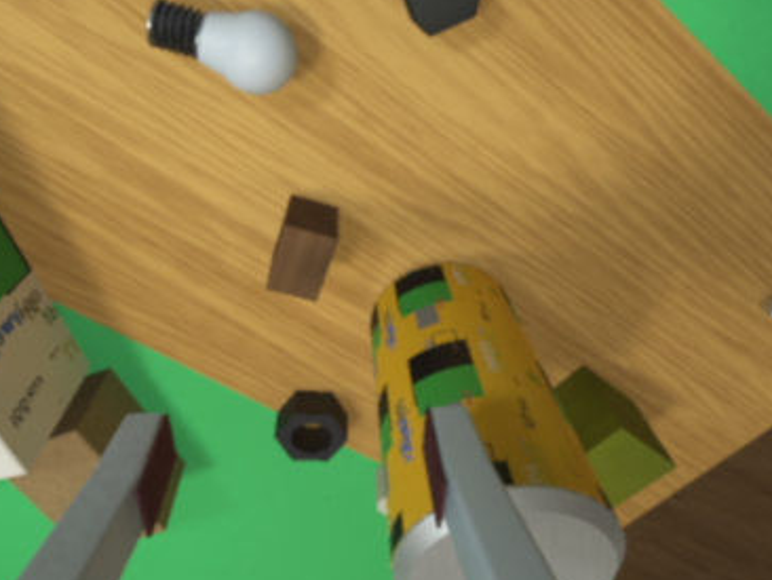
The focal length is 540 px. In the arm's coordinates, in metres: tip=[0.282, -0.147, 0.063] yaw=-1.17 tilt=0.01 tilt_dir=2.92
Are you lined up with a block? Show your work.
Block: at (304, 247)
Where the gripper would land: (311, 272)
Gap right in the picture ≈ -0.002 m
Gap up in the picture ≈ 0.011 m
Picture right, in the arm's axes = (cos(yaw), sin(yaw)) = (cos(-1.17), sin(-1.17)) = (0.390, -0.921)
Picture up, in the arm's axes = (-sin(yaw), cos(yaw)) = (0.921, 0.390)
Move = gap right × picture right + gap up × picture up = -0.002 × (0.390, -0.921) + 0.011 × (0.921, 0.390) = (0.009, 0.006) m
New position = tip + move = (0.282, -0.147) + (0.009, 0.006) = (0.291, -0.141) m
Length of the move = √(0.009² + 0.006²) = 0.011 m
Lined up (within 0.02 m)? 0.011 < 0.02, so yes
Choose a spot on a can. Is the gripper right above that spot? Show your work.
Can: at (519, 422)
Where the gripper would land: (311, 272)
Gap right in the picture ≈ 0.063 m
Gap up in the picture ≈ -0.011 m
Picture right, in the arm's axes = (cos(yaw), sin(yaw)) = (cos(-1.17), sin(-1.17)) = (0.390, -0.921)
Picture up, in the arm's axes = (-sin(yaw), cos(yaw)) = (0.921, 0.390)
Move = gap right × picture right + gap up × picture up = 0.063 × (0.390, -0.921) + (-0.011) × (0.921, 0.390) = (0.014, -0.062) m
New position = tip + move = (0.282, -0.147) + (0.014, -0.062) = (0.296, -0.209) m
Length of the move = √(0.014² + (-0.062)²) = 0.064 m
Lined up (within 0.02 m)? 0.064 ≥ 0.02, so no
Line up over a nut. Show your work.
Nut: at (311, 435)
Where the gripper would land: (311, 272)
Gap right in the picture ≈ -0.005 m
Gap up in the picture ≈ -0.115 m
Picture right, in the arm's axes = (cos(yaw), sin(yaw)) = (cos(-1.17), sin(-1.17)) = (0.390, -0.921)
Picture up, in the arm's axes = (-sin(yaw), cos(yaw)) = (0.921, 0.390)
Move = gap right × picture right + gap up × picture up = -0.005 × (0.390, -0.921) + (-0.115) × (0.921, 0.390) = (-0.108, -0.040) m
New position = tip + move = (0.282, -0.147) + (-0.108, -0.040) = (0.174, -0.187) m
Length of the move = √((-0.108)² + (-0.040)²) = 0.115 m
Already lined up (within 0.02 m)? 0.115 ≥ 0.02, so no
